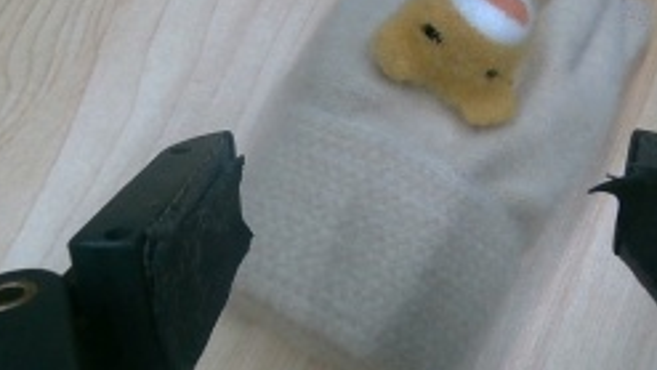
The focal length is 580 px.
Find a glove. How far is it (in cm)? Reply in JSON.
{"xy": [402, 200], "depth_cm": 13.6}
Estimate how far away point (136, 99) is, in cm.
18.2
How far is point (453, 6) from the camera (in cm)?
13.6
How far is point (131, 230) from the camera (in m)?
0.07
